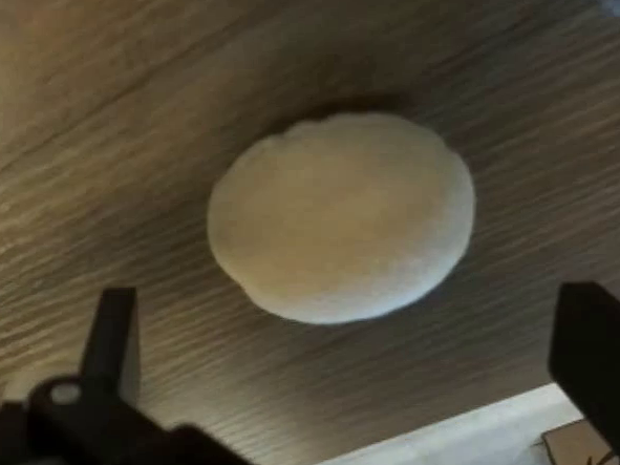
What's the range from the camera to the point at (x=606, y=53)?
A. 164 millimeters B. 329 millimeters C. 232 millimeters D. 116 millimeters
A
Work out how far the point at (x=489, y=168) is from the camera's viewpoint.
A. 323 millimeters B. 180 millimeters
B
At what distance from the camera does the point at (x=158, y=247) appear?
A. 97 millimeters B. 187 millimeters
B
